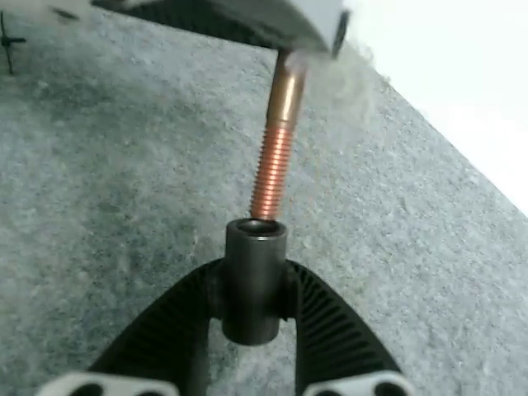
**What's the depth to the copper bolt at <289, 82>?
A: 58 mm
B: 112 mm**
B

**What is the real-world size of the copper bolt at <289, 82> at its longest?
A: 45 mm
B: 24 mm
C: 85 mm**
A

